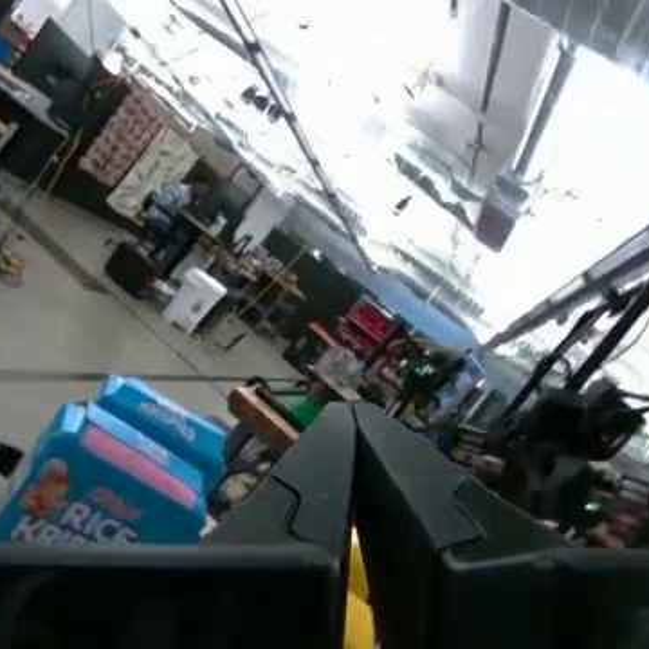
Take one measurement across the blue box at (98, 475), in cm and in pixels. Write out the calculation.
True size ~ 7.7 cm
Opposite edges: (15, 475), (199, 475)
Size in pixels = 199 - 15 = 184 px
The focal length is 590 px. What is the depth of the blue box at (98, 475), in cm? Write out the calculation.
Distance = focal length * true size / size in pixels = 590 * 7.7 / 184 = 24.7 cm
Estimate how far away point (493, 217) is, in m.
4.491
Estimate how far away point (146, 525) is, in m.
0.246
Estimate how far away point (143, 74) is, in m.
5.510
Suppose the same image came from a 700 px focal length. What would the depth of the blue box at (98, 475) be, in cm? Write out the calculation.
Distance = focal length * true size / size in pixels = 700 * 7.7 / 184 = 29.3 cm
